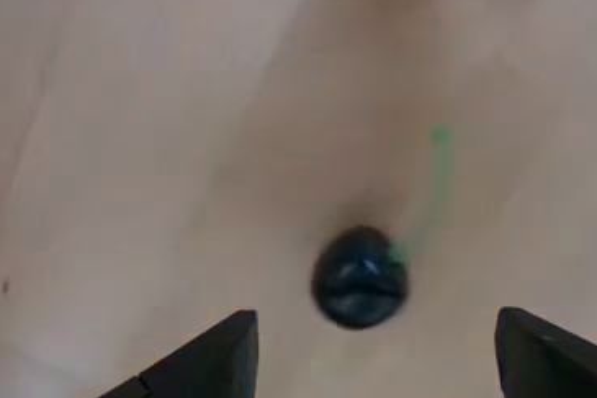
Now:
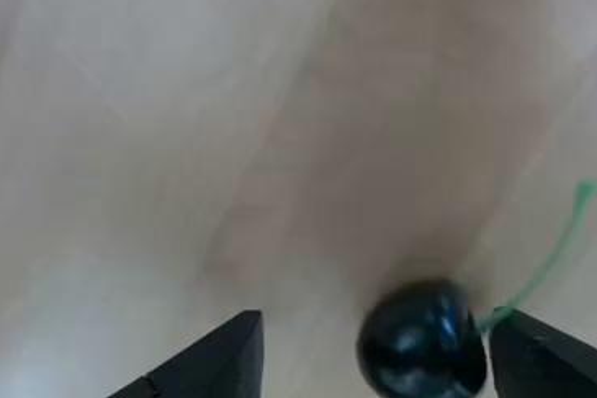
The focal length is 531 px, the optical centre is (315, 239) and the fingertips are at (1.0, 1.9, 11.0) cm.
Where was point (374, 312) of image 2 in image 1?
[321, 250]
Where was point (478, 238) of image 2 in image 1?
[400, 196]
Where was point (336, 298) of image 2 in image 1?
[293, 240]
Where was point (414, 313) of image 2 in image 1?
[352, 256]
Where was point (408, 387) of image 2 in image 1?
[349, 308]
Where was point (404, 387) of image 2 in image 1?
[346, 308]
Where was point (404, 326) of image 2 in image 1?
[345, 265]
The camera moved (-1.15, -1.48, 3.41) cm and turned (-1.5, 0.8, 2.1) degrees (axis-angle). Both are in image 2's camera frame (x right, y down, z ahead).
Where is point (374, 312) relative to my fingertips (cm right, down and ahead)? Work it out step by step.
In image 1: (321, 250)
Lens distortion: small
Corrected for the turn = (321, 250) rotated by (1.5, -0.8, -2.1) degrees = (314, 236)
Shift in y = 236 - 312 = -76 px
Pixels from centre = 236 - 239 = -3 px
Depth = (focal length * move down - pixels from centre * move ahead) / shift = (531 * (-1.48) - (-3) * 3.41) / (-76) = (-785.88 - (-10.23)) / (-76) = -775.65 / (-76) = 10.2 cm
Right of the camera = (x - centre x) * depth / focal length = (374 - 315) * 10.2 / 531 = 1.1 cm
Down from the camera = (y - centre y) * depth / focal length = (312 - 239) * 10.2 / 531 = 1.4 cm
From the fingertips = (right, down, depth) - fingertips = (1.1, 1.4, 10.2) - (1.0, 1.9, 11.0) = (0.1, -0.5, -0.8) cm
Between the fingers? yes
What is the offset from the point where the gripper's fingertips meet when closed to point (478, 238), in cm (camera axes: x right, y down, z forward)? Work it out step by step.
In image 1: (400, 196)
Lens distortion: small
Corrected for the turn = (400, 196) rotated by (1.5, -0.8, -2.1) degrees = (391, 179)
Shift in x = 391 - 478 = -87 px
Pixels from centre = 391 - 315 = 76 px
Depth = (focal length * move right - pixels from centre * move ahead) / shift = (531 * (-1.15) - 76 * 3.41) / (-87) = (-610.65 - 259.16) / (-87) = -869.81 / (-87) = 10.0 cm
Right of the camera = (x - centre x) * depth / focal length = (478 - 315) * 10.0 / 531 = 3.1 cm
Down from the camera = (y - centre y) * depth / focal length = (238 - 239) * 10.0 / 531 = 0.0 cm
From the fingertips = (right, down, depth) - fingertips = (3.1, 0.0, 10.0) - (1.0, 1.9, 11.0) = (2.1, -1.9, -1.0) cm
Between the fingers? no
